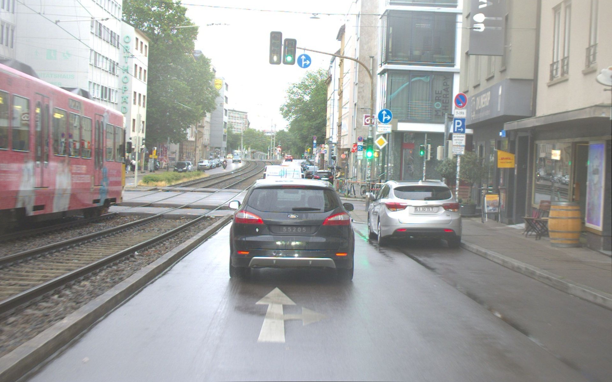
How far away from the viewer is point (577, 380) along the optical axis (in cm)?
868

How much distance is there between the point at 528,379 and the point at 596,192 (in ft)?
55.7

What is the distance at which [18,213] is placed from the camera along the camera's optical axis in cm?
2263

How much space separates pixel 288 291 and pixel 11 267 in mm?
4920

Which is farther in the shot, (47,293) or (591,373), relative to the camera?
(47,293)

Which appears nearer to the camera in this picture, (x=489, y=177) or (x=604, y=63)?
(x=604, y=63)

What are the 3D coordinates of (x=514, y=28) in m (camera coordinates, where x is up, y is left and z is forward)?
(4.36, -5.83, 30.19)

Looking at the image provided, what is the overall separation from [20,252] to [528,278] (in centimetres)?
929

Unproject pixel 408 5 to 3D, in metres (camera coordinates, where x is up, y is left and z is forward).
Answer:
(10.09, -5.84, 61.10)

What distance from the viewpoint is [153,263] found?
709 inches

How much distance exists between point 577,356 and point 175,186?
213ft

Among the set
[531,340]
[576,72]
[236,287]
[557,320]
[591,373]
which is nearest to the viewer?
[591,373]

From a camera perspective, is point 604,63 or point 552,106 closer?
point 604,63

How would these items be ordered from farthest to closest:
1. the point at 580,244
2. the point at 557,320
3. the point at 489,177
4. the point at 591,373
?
the point at 489,177 → the point at 580,244 → the point at 557,320 → the point at 591,373

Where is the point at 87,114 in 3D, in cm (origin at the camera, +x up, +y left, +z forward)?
(186, 556, 2801)

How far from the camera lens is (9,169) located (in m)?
20.5

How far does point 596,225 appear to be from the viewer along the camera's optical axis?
22587mm

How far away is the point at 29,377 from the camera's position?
8041mm

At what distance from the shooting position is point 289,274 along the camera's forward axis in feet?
50.9

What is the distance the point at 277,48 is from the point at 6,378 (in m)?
36.3

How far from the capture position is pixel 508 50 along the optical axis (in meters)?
30.1

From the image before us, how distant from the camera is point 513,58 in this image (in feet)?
106

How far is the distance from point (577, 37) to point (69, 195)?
1291 centimetres
